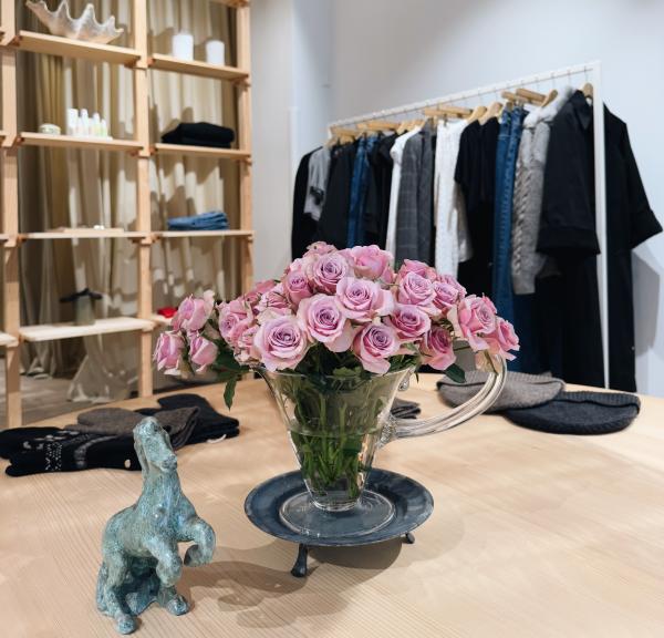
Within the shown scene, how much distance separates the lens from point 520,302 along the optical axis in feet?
8.85

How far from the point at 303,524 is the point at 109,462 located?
0.44 metres

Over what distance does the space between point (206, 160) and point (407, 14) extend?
1.55 meters

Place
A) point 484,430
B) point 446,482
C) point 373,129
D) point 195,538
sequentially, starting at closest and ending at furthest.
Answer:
point 195,538 → point 446,482 → point 484,430 → point 373,129

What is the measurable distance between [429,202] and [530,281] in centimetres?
63

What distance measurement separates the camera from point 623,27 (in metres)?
2.72

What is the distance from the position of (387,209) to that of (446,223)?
391mm

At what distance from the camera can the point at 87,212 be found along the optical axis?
4203 millimetres

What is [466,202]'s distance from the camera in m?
2.80

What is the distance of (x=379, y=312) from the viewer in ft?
2.23

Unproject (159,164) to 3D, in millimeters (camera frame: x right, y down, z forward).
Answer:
(-1077, -966, 4258)

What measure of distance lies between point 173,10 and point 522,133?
8.73ft

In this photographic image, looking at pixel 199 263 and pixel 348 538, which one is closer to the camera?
pixel 348 538

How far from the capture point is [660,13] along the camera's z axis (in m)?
2.60

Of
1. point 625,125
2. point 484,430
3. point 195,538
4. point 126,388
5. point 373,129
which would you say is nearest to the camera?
point 195,538

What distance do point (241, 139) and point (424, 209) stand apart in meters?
1.20

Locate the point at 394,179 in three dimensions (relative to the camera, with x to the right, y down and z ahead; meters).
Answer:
(0.28, -0.61, 3.00)

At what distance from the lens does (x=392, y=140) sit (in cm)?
312

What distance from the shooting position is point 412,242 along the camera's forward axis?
291 centimetres

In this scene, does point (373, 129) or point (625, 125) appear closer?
point (625, 125)

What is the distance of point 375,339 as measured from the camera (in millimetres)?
684

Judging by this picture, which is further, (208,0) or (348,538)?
(208,0)

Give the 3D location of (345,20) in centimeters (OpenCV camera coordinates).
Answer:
(8, -175, 399)
